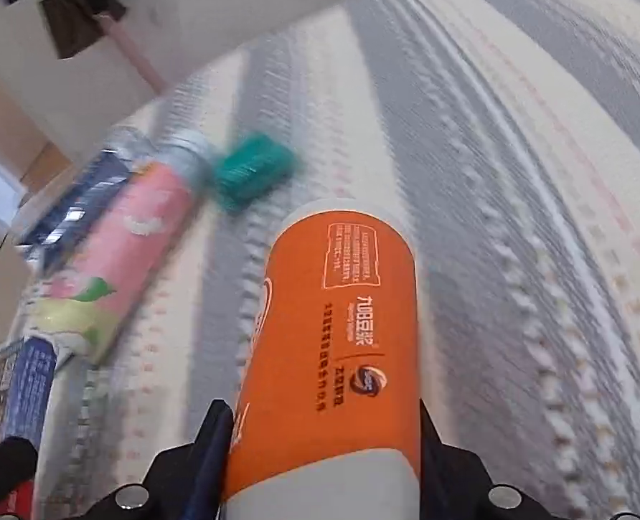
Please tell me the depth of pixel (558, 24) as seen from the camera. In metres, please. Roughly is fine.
0.27 m
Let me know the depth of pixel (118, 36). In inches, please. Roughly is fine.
49 in
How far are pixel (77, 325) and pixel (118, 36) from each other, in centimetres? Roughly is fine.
141 cm
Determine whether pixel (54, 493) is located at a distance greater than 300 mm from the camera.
Nope
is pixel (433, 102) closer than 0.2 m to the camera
Nope
